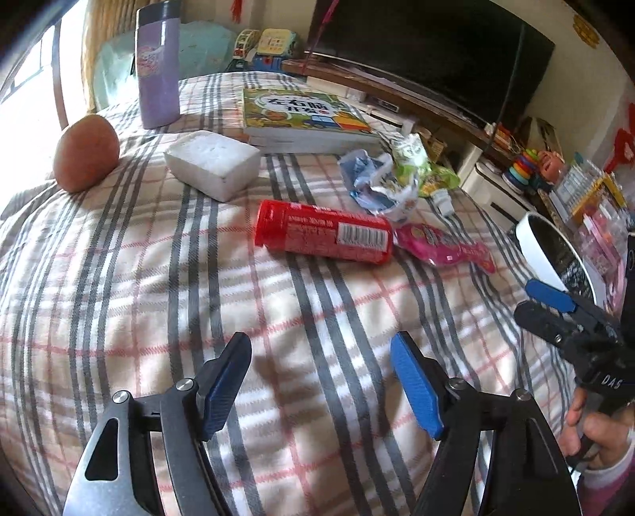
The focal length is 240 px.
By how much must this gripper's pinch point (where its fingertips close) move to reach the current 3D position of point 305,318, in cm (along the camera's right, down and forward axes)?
(-0.9, -0.8, 0.7)

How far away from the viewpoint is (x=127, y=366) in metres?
0.096

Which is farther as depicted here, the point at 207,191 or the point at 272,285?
the point at 207,191

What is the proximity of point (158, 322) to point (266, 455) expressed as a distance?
3.64 inches

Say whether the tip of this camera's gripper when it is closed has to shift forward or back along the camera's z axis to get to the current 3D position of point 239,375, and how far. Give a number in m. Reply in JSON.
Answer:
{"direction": "back", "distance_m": 0.039}

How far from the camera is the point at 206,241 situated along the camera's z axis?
153 mm

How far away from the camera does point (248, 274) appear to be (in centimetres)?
14.8

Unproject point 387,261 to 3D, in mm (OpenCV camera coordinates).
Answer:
(48, -7, 172)

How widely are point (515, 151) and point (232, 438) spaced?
1408 mm

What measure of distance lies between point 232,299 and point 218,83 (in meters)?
0.471

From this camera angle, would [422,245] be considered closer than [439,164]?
Yes

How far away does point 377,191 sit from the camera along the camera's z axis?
0.512 feet

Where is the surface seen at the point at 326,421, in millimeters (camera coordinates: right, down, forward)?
(3, 74, 105)

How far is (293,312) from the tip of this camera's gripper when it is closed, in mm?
21

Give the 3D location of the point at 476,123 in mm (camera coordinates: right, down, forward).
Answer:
(795, -762, 891)

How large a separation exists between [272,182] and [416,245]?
13.2 centimetres

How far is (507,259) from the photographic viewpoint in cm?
21.9

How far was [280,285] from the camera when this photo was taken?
0.148m

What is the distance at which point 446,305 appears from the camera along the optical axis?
0.164 m

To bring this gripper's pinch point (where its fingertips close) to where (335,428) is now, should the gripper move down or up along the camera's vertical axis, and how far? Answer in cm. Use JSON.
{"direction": "down", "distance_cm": 4.3}

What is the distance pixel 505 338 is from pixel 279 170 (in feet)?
0.826

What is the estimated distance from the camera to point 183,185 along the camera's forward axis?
0.180m

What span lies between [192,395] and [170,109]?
0.358m

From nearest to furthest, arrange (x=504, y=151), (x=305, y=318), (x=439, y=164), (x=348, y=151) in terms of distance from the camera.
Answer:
1. (x=305, y=318)
2. (x=348, y=151)
3. (x=504, y=151)
4. (x=439, y=164)

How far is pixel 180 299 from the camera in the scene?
0.126 metres

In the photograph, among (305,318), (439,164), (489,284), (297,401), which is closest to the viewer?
(297,401)
